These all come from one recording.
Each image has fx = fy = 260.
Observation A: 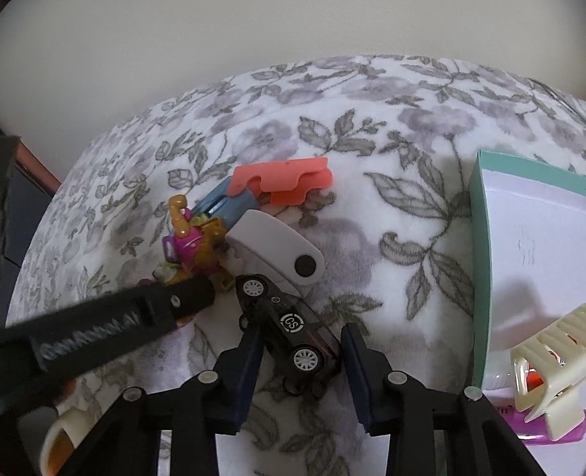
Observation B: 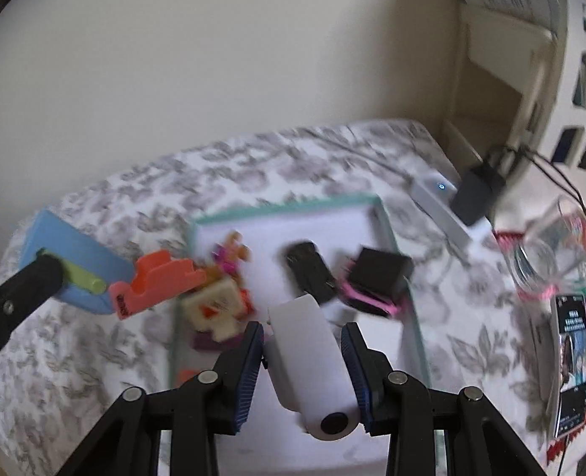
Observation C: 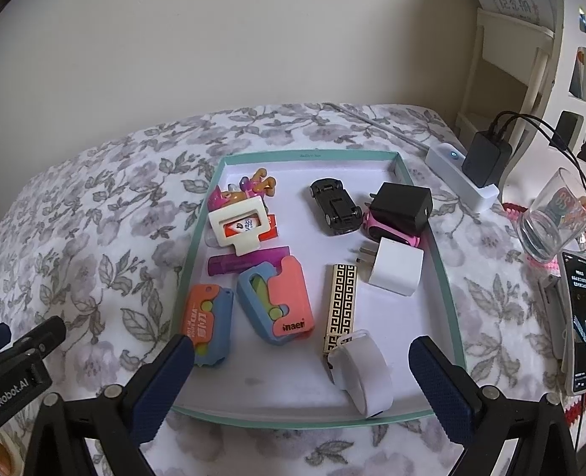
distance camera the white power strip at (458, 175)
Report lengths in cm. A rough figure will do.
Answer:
approximately 28 cm
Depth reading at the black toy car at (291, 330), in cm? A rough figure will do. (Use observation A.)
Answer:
approximately 10 cm
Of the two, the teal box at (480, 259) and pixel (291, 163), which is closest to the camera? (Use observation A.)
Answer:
the teal box at (480, 259)
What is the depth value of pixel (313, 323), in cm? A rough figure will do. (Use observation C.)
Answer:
approximately 19 cm
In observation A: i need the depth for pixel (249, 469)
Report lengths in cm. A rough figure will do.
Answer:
approximately 10 cm
